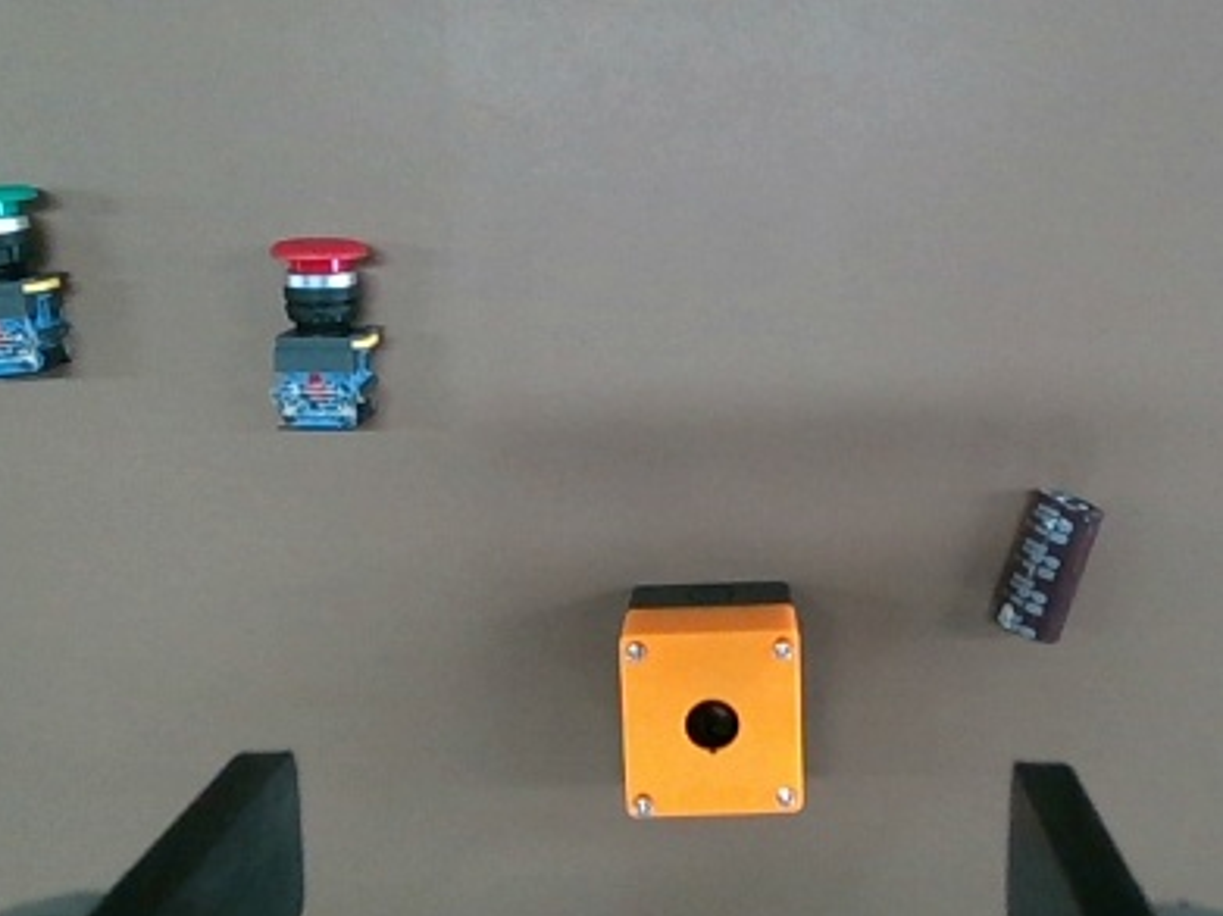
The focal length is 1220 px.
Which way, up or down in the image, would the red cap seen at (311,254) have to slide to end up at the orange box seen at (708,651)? Down.
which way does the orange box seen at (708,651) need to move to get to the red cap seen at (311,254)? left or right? Left.
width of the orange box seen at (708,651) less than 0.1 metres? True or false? True.
